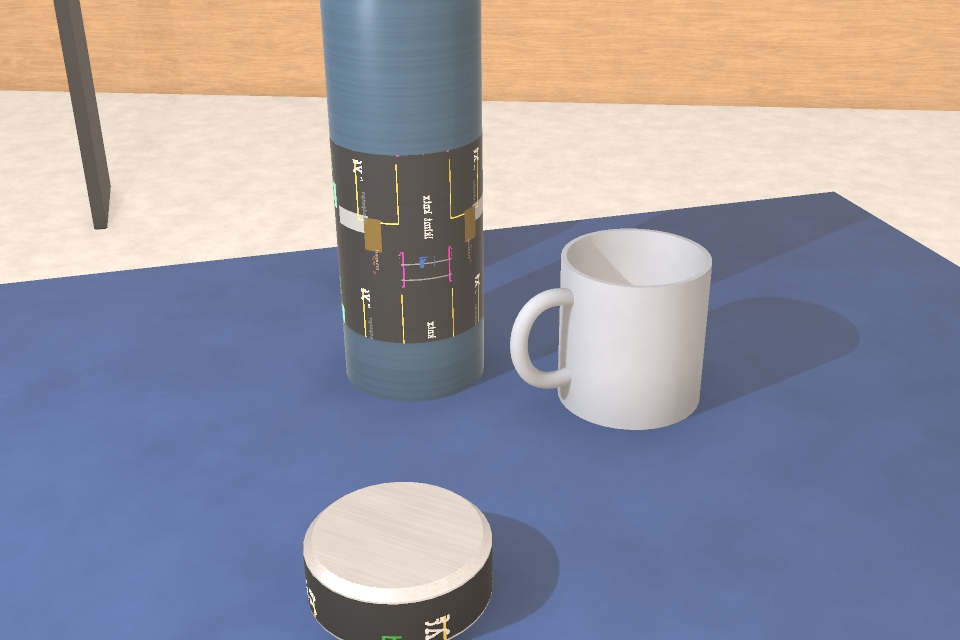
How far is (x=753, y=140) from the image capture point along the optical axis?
3258mm

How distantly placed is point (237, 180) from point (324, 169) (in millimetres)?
243

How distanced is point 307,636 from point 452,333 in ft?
0.725

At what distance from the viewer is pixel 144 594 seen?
50.5 cm

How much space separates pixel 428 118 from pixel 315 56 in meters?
3.236

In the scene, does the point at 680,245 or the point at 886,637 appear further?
the point at 680,245

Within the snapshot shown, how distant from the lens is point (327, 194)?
2.869 m

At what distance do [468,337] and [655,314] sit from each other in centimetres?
12.1

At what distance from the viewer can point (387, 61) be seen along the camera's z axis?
56.7 centimetres

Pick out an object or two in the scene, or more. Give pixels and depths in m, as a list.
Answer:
- mug (625, 329): 0.601 m

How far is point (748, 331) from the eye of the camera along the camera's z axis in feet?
2.422

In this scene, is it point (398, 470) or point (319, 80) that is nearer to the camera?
point (398, 470)

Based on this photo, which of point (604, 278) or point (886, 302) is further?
point (886, 302)

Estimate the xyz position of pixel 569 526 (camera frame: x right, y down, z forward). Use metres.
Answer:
(0.045, 0.104, 0.548)

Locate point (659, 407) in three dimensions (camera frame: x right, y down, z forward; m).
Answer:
(0.103, 0.050, 0.624)

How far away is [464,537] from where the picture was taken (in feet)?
1.592

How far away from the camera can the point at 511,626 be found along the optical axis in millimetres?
484

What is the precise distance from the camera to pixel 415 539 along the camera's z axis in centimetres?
48.4
